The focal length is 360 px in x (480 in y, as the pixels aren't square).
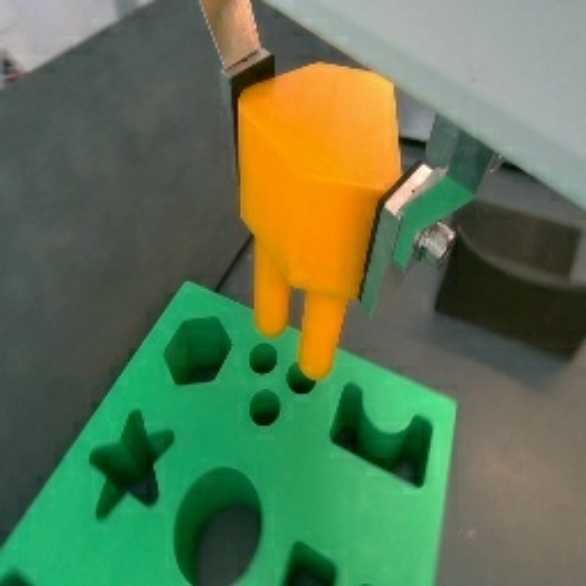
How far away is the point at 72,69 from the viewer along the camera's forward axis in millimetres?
311

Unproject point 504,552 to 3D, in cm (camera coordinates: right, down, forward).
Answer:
(14.8, 13.1, 24.0)

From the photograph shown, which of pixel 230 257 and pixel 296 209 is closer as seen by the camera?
pixel 296 209

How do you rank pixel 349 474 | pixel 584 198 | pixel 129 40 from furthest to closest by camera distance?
pixel 129 40 → pixel 349 474 → pixel 584 198

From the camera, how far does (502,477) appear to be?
266mm

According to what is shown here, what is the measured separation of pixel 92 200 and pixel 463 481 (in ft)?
1.12

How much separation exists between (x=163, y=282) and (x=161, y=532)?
17.4 centimetres

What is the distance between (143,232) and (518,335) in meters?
0.35

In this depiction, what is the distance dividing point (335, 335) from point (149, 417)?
0.15 meters

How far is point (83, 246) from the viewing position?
0.962 feet

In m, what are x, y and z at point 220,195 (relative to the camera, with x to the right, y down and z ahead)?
(-0.071, -0.082, 0.394)

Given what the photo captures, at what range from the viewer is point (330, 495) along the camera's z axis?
21.7cm

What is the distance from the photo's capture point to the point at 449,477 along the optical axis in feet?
0.88

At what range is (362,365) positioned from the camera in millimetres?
264

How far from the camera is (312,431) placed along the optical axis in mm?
239

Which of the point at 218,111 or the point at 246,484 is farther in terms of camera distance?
the point at 218,111

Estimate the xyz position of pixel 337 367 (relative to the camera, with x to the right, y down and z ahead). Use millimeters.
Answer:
(38, 40, 264)

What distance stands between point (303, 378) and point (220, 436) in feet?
0.23

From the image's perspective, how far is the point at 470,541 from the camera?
24.5cm

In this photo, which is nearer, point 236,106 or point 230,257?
point 236,106

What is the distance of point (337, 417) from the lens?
0.26 m

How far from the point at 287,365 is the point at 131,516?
0.407 feet

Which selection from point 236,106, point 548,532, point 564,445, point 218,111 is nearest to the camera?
point 236,106
